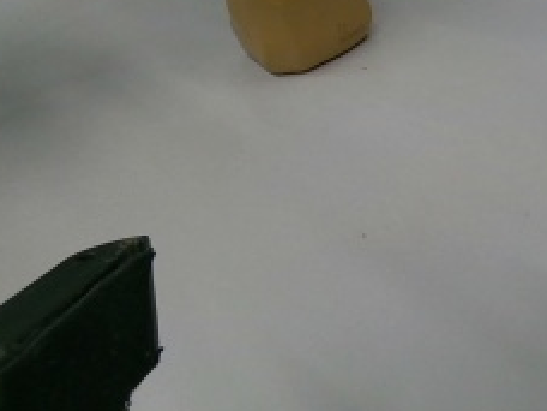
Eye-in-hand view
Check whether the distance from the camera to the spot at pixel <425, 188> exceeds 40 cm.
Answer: No
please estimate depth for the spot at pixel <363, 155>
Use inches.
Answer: 9.6 in
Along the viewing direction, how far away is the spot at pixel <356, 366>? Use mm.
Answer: 173 mm
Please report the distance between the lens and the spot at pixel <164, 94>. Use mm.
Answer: 336 mm
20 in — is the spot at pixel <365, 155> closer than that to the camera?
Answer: Yes
